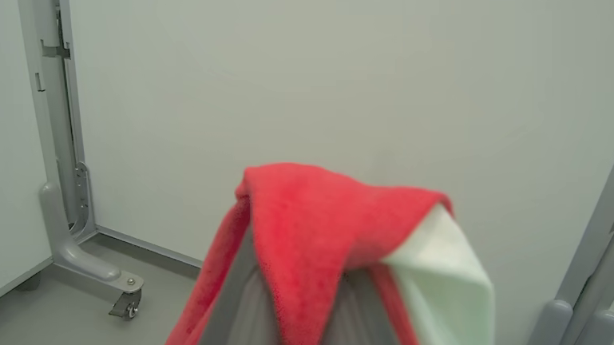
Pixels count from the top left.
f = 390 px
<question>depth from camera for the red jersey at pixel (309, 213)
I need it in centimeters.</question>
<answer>8.4 centimeters</answer>
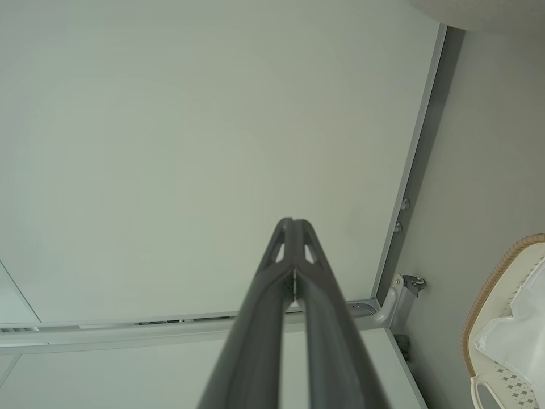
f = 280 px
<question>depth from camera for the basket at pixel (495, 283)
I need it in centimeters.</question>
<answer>39.7 centimeters</answer>
